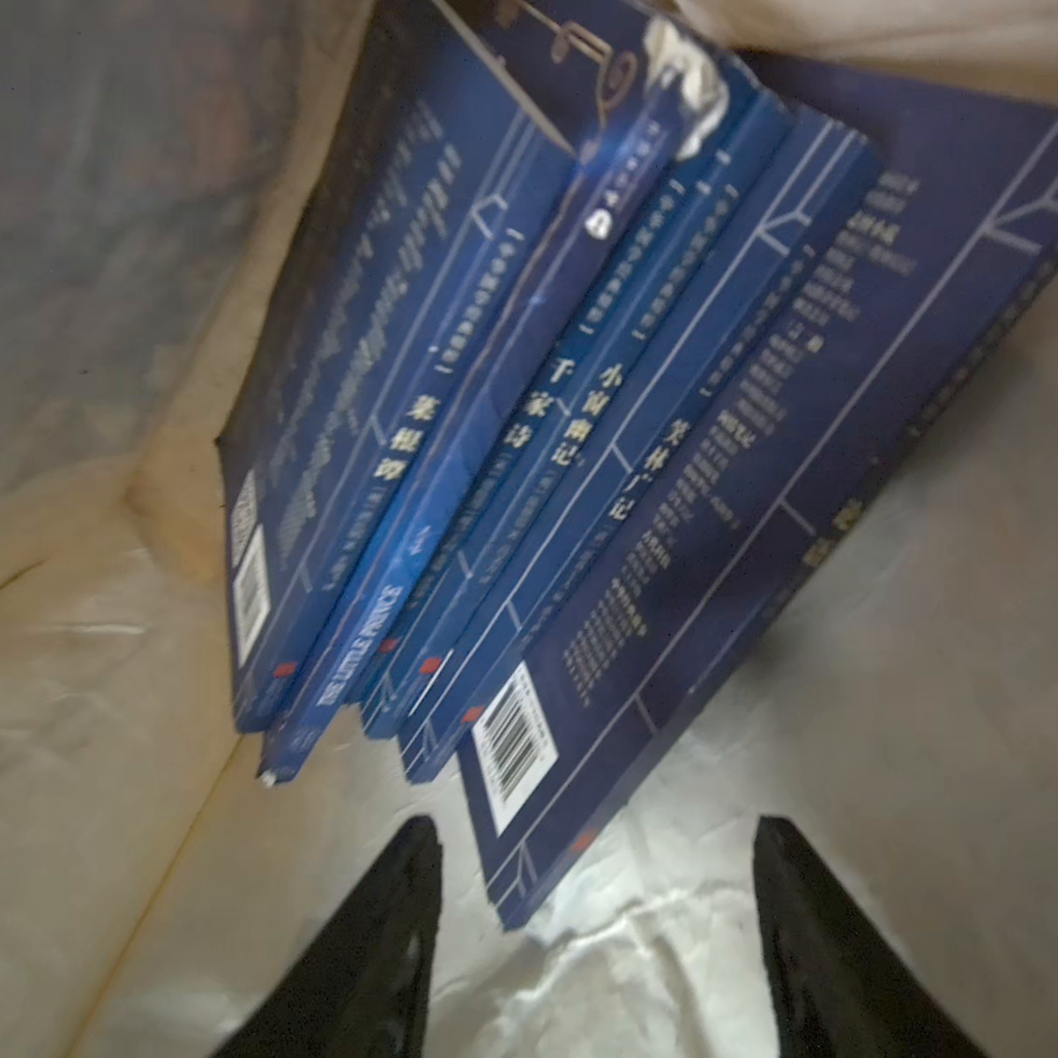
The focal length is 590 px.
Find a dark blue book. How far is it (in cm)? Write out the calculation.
Position in the image: (543, 450)
Endpoints: (377, 736), (760, 87)
Span in pixels = sqrt((760 - 377)^2 + (736 - 87)^2) = 754 px
Physical span: about 18.2 cm
Depth = focal length * physical span / span in pixels = 590 * 18.2 / 754 = 14.2 cm
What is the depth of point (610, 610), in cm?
13.8
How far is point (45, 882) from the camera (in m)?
0.146
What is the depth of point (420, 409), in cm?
13.6
